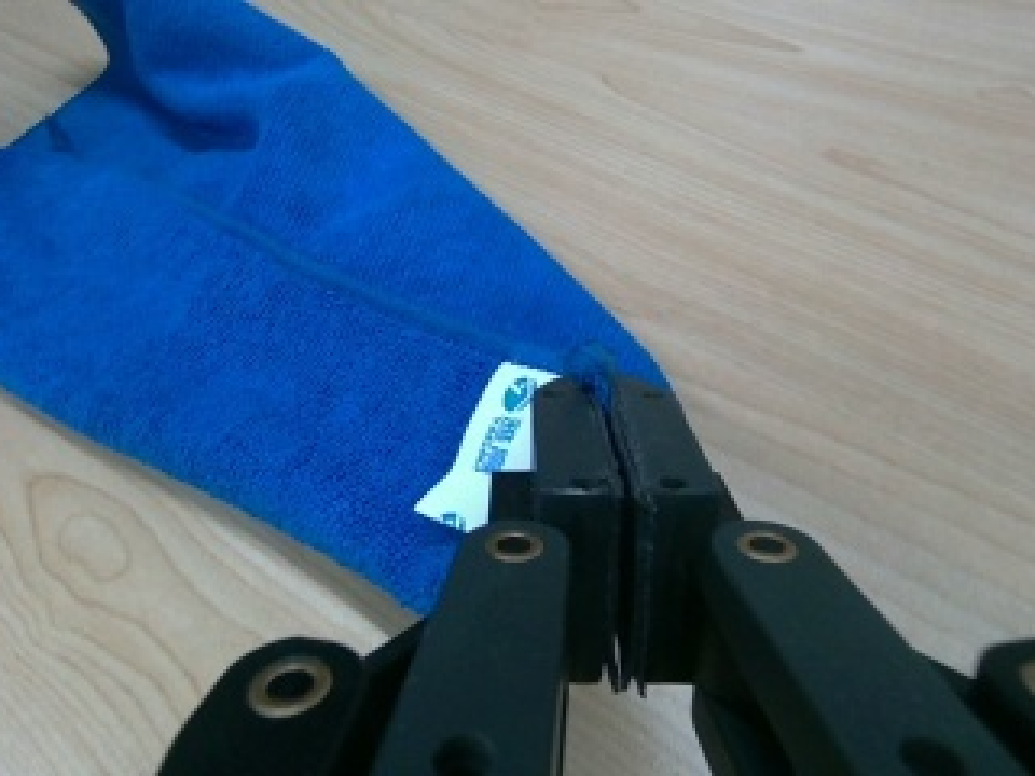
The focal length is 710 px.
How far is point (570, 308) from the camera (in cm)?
19.3
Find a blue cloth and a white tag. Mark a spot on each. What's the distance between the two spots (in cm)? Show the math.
Blue cloth: at (215, 266), depth ≈ 22.2 cm
White tag: at (496, 444), depth ≈ 16.7 cm
Gap in the image plane ≈ 10.6 cm
Depth gap = 22.2 - 16.7 = 5.5 cm
Straight-line distance = √(gap in the image plane² + depth gap²) = √(10.6² + 5.5²) = 11.9 cm
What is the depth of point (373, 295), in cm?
20.5
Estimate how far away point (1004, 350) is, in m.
0.18
